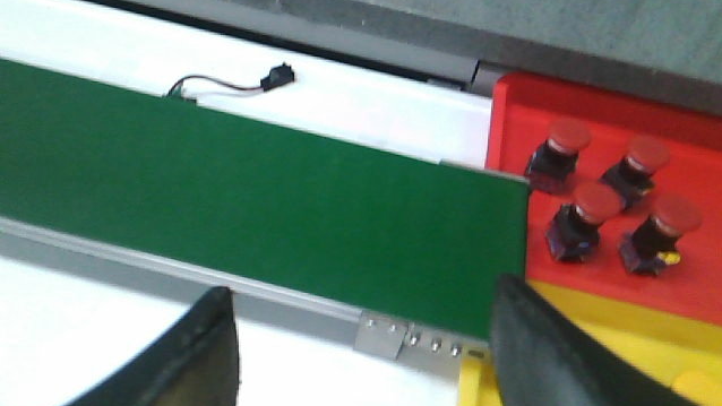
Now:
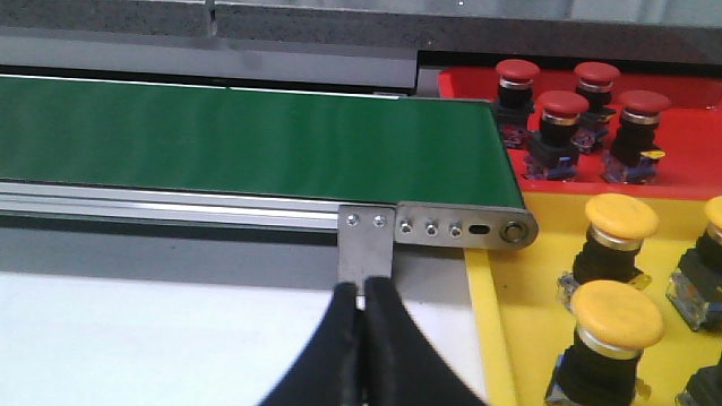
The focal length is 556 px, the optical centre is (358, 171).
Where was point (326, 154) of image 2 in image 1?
[360, 241]
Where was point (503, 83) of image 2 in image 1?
[551, 143]
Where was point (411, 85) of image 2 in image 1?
[468, 78]
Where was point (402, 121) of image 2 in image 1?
[437, 199]
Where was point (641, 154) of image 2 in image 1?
[657, 254]
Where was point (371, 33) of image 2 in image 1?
[435, 36]
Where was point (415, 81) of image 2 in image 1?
[473, 76]
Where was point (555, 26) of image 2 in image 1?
[626, 67]
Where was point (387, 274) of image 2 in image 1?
[393, 354]
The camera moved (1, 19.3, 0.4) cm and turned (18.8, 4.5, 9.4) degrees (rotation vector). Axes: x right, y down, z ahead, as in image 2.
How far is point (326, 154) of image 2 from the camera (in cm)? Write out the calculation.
Match in image 1: (360, 241)
Lens distortion: small
With the camera's turn undone = (360, 241) rotated by (-18.8, -4.5, -9.4) degrees = (343, 444)
Disparity in y = 444 - 154 = 290 px
Pixels from centre = 444 - 171 = 273 px
Depth = (focal length * move down - pixels from centre * move ahead) / disparity = (556 * 19.3 - 273 * 0.4) / 290 = (10730.8 - 109.2) / 290 = 10621.6 / 290 = 36.6 cm
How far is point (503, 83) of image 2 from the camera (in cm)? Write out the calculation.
Match in image 1: (551, 143)
Lens distortion: small
With the camera's turn undone = (551, 143) rotated by (-18.8, -4.5, -9.4) degrees = (516, 299)
Disparity in y = 299 - 83 = 216 px
Pixels from centre = 299 - 171 = 128 px
Depth = (focal length * move down - pixels from centre * move ahead) / disparity = (556 * 19.3 - 128 * 0.4) / 216 = (10730.8 - 51.2) / 216 = 10679.6 / 216 = 49.4 cm
